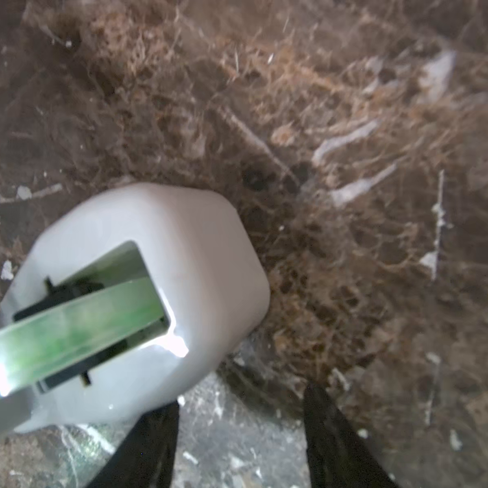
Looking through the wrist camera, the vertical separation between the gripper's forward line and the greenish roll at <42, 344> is four centimetres up.
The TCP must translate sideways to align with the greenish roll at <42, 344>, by five centimetres to the left.
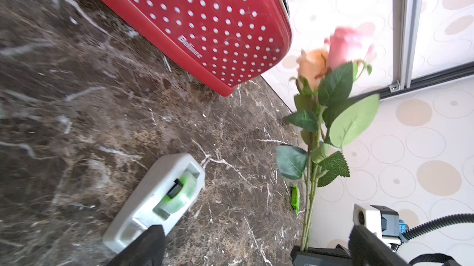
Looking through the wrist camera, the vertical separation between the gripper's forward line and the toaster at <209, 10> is eleven centimetres up.
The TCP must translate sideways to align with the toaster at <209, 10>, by six centimetres to the left.
